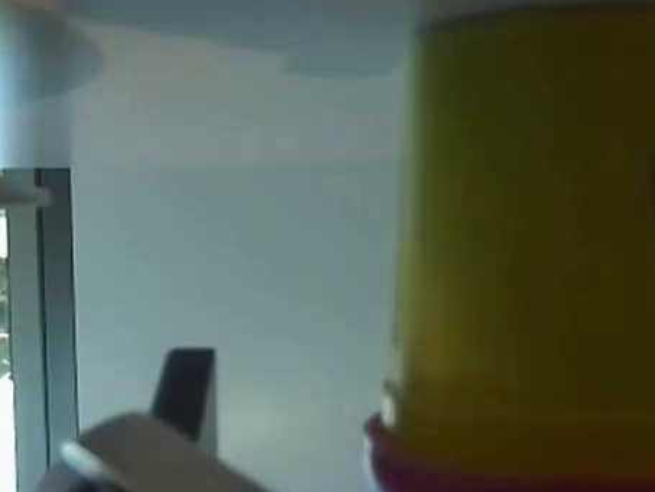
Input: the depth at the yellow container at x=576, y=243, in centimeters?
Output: ~12.1cm
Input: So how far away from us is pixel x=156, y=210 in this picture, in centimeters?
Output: ~122.3cm
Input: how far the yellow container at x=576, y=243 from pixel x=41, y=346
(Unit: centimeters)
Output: ~147.9cm
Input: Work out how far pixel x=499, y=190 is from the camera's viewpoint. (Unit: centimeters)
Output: ~12.4cm
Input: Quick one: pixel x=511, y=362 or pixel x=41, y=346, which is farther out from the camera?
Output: pixel x=41, y=346
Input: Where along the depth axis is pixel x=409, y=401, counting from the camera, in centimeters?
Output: ~13.0cm
